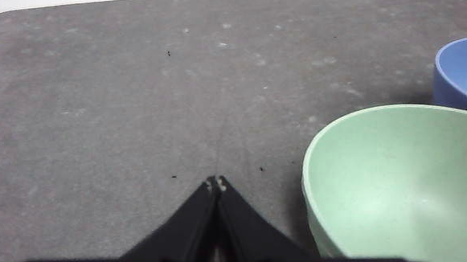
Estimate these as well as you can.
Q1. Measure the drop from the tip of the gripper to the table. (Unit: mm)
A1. around 120 mm

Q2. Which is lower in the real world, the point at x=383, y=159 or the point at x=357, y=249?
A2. the point at x=357, y=249

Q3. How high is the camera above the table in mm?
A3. around 217 mm

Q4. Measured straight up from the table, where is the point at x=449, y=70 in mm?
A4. around 56 mm

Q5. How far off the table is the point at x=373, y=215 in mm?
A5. around 17 mm

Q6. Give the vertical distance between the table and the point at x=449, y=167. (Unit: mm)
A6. around 42 mm

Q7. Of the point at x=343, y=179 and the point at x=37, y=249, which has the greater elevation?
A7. the point at x=343, y=179

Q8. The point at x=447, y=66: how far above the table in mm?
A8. around 61 mm

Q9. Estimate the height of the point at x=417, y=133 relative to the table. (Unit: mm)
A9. around 60 mm

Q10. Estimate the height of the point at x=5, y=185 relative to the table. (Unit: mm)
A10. around 0 mm

